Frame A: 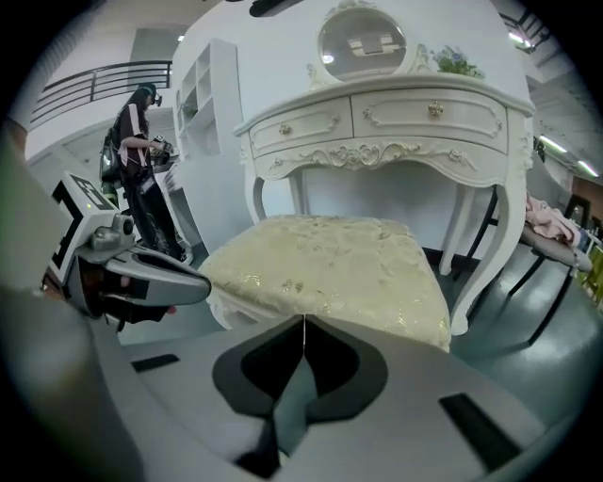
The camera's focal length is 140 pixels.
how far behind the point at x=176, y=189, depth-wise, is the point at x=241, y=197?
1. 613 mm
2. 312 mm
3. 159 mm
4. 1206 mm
2
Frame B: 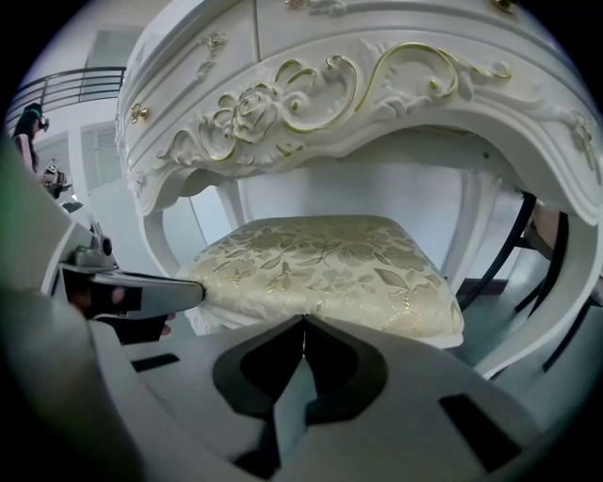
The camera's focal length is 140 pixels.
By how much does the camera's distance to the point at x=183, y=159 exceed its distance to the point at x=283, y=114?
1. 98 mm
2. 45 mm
2
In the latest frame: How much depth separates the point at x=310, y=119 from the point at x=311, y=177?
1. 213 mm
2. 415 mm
2
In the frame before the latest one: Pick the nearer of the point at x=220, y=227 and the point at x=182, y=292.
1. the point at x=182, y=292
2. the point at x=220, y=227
1
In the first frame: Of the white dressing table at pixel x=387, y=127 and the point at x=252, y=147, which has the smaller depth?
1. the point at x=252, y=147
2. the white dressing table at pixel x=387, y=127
2
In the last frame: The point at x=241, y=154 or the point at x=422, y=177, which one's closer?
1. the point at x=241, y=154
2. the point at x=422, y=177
1
